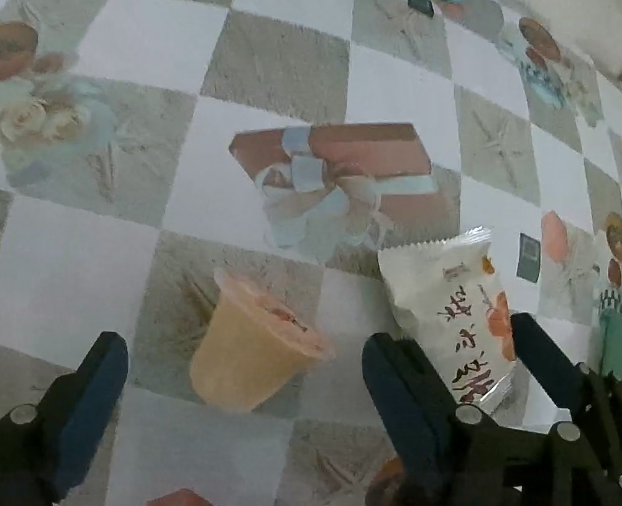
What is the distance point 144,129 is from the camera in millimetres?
139

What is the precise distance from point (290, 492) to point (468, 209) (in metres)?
0.15

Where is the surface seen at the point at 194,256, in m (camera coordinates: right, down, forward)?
(-0.043, 0.002, 0.137)

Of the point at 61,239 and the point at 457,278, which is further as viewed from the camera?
the point at 457,278

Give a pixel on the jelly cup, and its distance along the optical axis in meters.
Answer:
(260, 348), 0.106 meters

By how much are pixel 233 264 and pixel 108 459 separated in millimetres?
91

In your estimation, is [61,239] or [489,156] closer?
[61,239]

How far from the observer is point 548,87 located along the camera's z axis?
23.4 cm

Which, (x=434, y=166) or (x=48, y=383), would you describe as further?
(x=434, y=166)

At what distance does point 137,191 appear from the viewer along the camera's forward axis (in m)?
0.14

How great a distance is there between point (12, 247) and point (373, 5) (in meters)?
0.23

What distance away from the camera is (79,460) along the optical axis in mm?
63

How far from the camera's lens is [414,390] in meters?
0.09

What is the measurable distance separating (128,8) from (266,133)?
101 mm

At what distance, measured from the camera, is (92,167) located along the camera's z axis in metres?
0.13

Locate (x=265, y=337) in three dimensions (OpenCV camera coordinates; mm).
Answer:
(-12, 24, 105)

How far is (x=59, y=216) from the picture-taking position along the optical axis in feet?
0.40

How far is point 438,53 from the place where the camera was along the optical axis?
199mm
